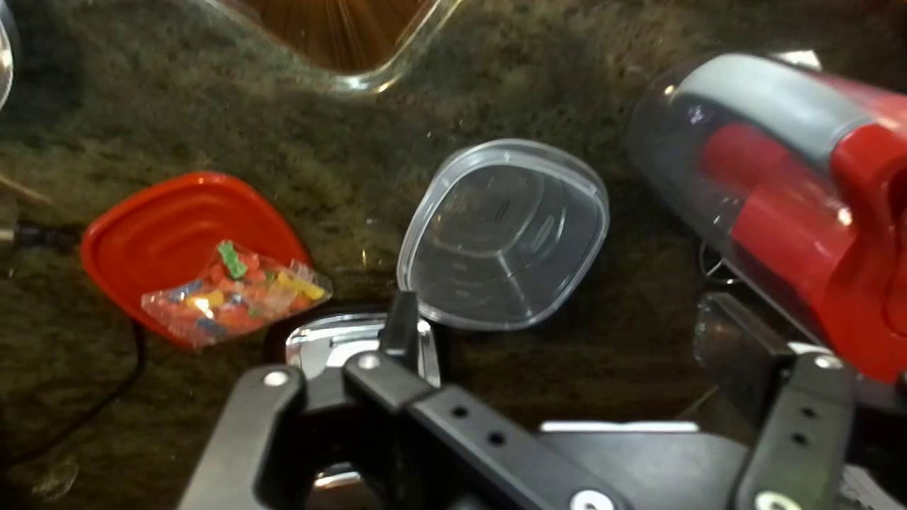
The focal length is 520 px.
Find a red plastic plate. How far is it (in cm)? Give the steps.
Pixel: (149, 241)
Edge pixels: (115, 301), (264, 199)
Span in pixels = sqrt((264 - 115)**2 + (301 - 199)**2) = 181 px
Real span ~ 15.4 cm
Distance = focal length * real span / span in pixels = 520 * 15.4 / 181 = 44.2 cm
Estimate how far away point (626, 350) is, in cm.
65.6
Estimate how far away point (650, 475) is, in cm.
8.5
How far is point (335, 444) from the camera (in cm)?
11.5
